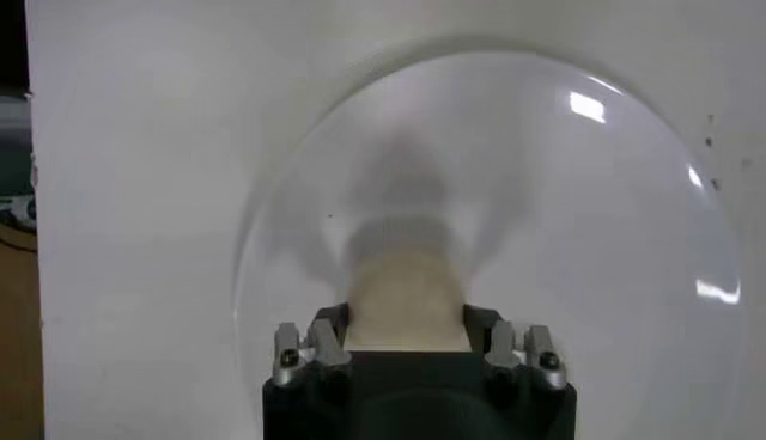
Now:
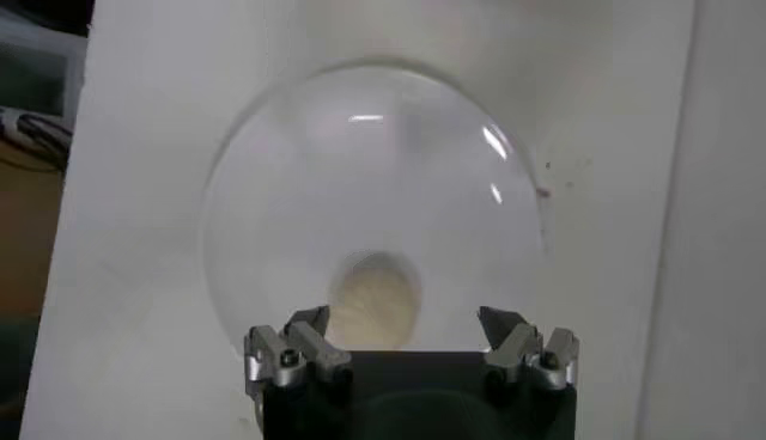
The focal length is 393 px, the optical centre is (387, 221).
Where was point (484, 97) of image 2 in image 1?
[597, 65]
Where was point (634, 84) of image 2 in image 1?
out of view
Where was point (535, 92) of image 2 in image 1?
[671, 40]
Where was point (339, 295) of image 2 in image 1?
hidden
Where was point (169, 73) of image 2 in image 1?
[150, 135]
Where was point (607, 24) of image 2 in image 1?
out of view
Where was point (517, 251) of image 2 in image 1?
[694, 281]
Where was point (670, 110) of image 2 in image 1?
out of view
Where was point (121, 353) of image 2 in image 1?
out of view
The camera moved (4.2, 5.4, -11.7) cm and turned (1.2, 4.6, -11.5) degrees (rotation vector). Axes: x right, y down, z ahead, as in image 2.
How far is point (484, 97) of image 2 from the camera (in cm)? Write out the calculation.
Match in image 1: (597, 65)
Lens distortion: small
With the camera's turn undone = (597, 65) rotated by (-1.2, -4.6, 11.5) degrees = (581, 120)
Shift in x = 581 - 484 = 97 px
Pixels from centre = 581 - 387 = 194 px
Depth = (focal length * move right - pixels from centre * move ahead) / shift = (393 * 4.2 - 194 * (-11.7)) / 97 = (1650.6 - (-2269.8)) / 97 = 3920.4 / 97 = 40.4 cm
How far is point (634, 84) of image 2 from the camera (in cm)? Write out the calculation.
Match in image 1: out of view, so can't triangulate
Estimated depth ~ 42.3 cm
